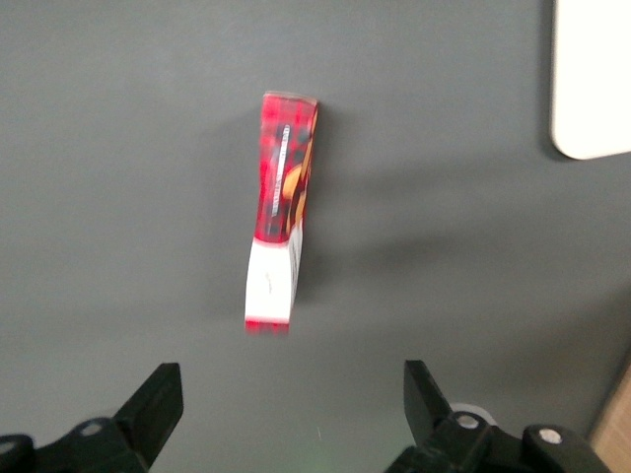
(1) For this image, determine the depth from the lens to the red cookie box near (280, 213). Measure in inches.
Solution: about 13.3in
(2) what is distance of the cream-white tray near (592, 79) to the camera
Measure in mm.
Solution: about 382mm
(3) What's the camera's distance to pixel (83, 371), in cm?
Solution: about 49.6cm
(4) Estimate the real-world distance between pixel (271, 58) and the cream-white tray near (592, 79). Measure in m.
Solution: about 0.321m
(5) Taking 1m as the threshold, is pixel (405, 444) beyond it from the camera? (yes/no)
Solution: no
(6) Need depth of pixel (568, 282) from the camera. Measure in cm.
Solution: about 46.3cm
